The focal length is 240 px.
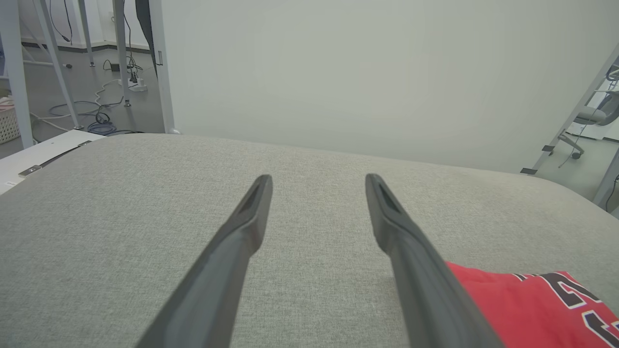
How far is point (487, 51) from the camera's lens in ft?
1.910

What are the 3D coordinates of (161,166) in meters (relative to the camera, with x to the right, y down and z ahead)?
(-0.213, 0.000, 0.337)

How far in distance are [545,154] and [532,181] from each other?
1.150 ft

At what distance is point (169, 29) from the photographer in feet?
1.807

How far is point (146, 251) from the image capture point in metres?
0.219

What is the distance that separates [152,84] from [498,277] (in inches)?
84.76

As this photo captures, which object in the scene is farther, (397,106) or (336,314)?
(397,106)

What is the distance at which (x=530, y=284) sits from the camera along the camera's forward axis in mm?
225

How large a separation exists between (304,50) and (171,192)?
0.458 metres

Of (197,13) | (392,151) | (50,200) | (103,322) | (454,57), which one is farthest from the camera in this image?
(392,151)

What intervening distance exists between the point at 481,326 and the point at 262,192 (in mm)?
75

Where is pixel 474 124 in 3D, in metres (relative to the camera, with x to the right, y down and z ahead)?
(0.492, -0.125, 0.690)

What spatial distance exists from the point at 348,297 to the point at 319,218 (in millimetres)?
96

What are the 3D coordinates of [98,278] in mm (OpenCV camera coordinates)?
(-180, 96, 192)

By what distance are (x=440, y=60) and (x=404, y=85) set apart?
0.105m

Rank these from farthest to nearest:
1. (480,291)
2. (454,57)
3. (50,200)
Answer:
(454,57) → (50,200) → (480,291)

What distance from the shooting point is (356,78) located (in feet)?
2.017

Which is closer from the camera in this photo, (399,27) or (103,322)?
(103,322)

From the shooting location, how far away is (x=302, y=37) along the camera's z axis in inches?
22.19

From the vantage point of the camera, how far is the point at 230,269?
65 millimetres

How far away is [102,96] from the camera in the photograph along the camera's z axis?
1427 millimetres

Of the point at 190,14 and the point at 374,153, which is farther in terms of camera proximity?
the point at 374,153

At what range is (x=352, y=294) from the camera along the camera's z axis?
0.709ft
